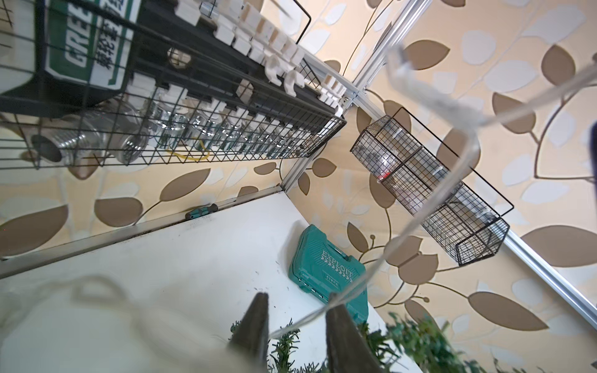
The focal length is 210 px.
Can you tell how far the spot at x=234, y=296 is from the camera in mm? Format: JSON
=> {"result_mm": 448}
Can you tell how far the spot at x=467, y=160 is from the camera in mm? Format: JSON
=> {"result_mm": 533}
Can you tell how far the spot at x=196, y=63 is from the camera in mm? Format: JSON
=> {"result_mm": 141}
Can you tell how far the spot at x=529, y=324 is from the camera in mm? Format: JSON
=> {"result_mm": 527}
Can you tell how far the spot at x=369, y=256 is from the camera in mm? Format: JSON
=> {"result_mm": 732}
